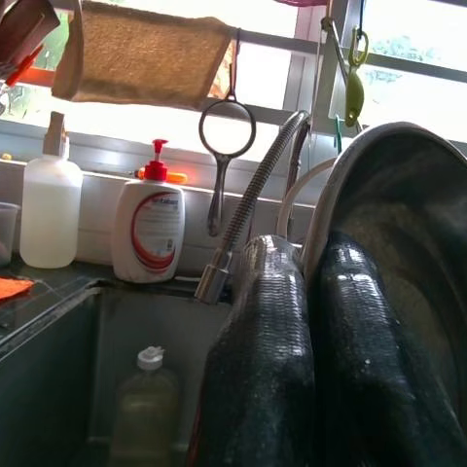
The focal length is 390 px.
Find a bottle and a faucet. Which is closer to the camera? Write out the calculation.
Bottle: pixel (52, 179), depth ≈ 49.6 cm
Faucet: pixel (216, 272), depth ≈ 35.7 cm
Compare the depths: 35.7 < 49.6
Closer to the camera: faucet
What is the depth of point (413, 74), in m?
0.57
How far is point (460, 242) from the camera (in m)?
0.20
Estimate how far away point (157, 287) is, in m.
0.51
